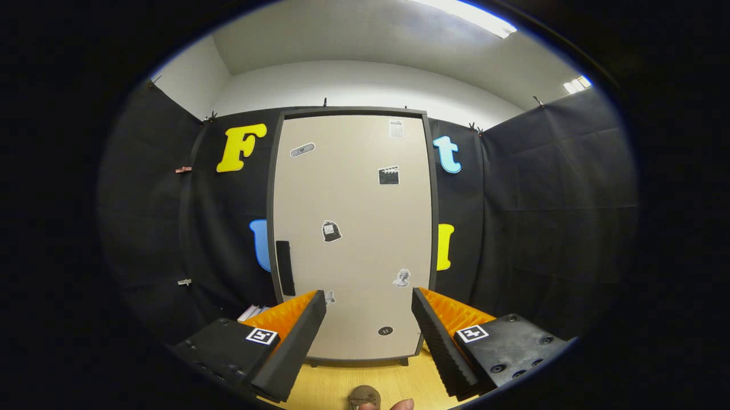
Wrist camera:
How much is the distance from the spot at pixel (369, 263) to the tall beige shoe cabinet door @ (353, 228)? Round it. About 9 centimetres
How much is the distance from the spot at pixel (483, 262) to the spot at pixel (483, 297)? Round it. About 25 centimetres
How much is the distance from the spot at pixel (379, 262) to the spot at pixel (210, 196)? Round it. About 93 centimetres
How much is the distance from the spot at pixel (489, 249) to the spot at pixel (292, 226)? Round it. About 95 centimetres
